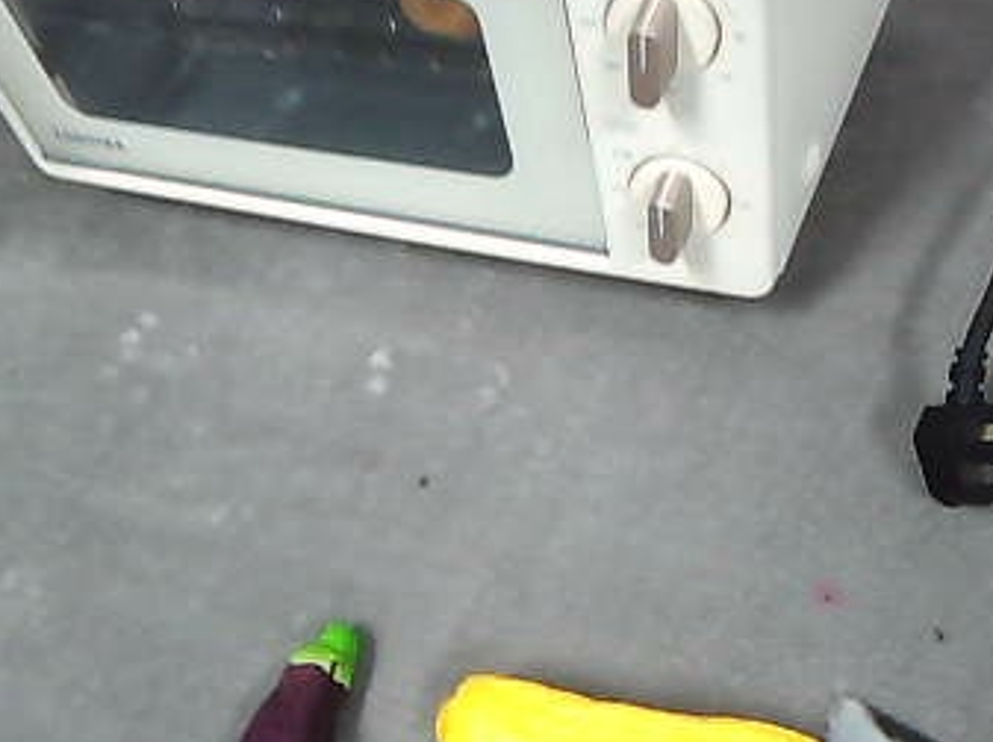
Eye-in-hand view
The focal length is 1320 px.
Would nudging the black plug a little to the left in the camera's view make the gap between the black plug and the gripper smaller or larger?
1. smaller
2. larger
1.
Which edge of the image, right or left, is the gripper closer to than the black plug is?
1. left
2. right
1.
